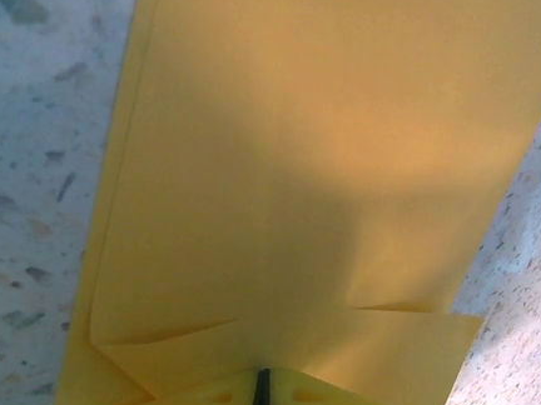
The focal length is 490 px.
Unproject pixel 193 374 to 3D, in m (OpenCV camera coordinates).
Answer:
(-0.013, 0.029, 0.081)

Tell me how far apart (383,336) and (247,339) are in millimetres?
41

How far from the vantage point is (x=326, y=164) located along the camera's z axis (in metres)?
0.08

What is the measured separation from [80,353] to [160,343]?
1.2 cm

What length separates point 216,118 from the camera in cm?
6.2

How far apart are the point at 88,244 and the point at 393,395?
0.10m

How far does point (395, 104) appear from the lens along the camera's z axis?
8.1 cm

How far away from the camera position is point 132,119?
5.5 cm

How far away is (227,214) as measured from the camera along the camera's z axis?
0.230 feet

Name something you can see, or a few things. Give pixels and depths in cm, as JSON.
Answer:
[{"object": "paper", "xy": [353, 138], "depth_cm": 7.9}]

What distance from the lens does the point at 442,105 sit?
8.9 centimetres

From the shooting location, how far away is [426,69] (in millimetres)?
82

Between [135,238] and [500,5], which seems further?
[500,5]

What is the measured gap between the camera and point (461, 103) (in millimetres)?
92

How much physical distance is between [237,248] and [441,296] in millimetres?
70

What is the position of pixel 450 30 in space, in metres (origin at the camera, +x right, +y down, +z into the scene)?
(0.030, -0.028, 0.082)

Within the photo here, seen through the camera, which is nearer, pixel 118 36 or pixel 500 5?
pixel 118 36
